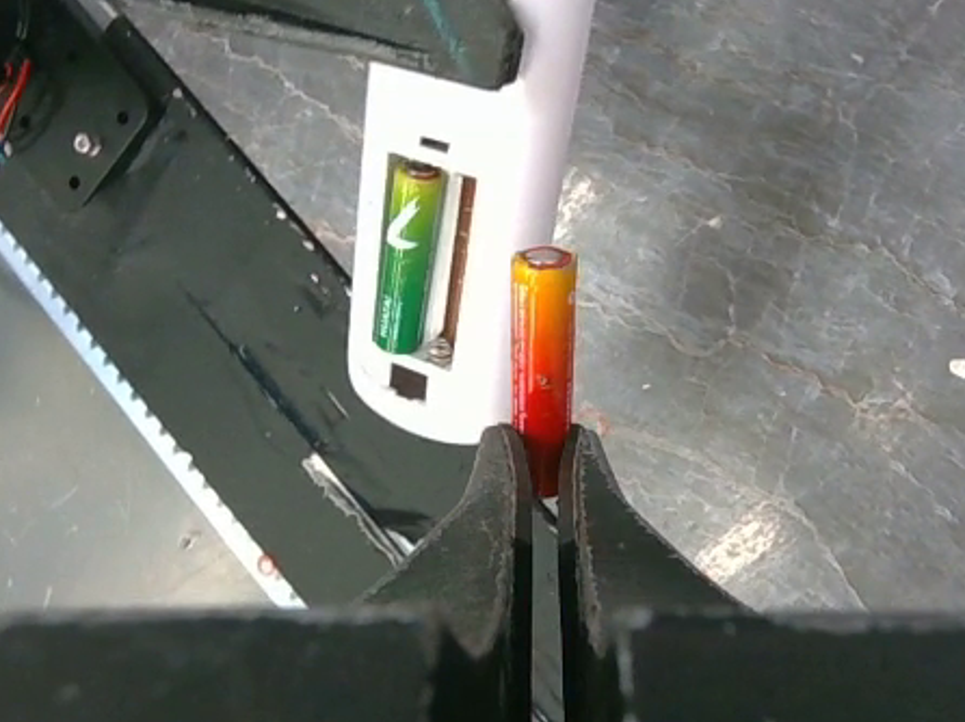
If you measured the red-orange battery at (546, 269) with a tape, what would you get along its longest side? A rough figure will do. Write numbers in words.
Four centimetres.
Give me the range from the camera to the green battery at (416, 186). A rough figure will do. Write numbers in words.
Seventeen centimetres.
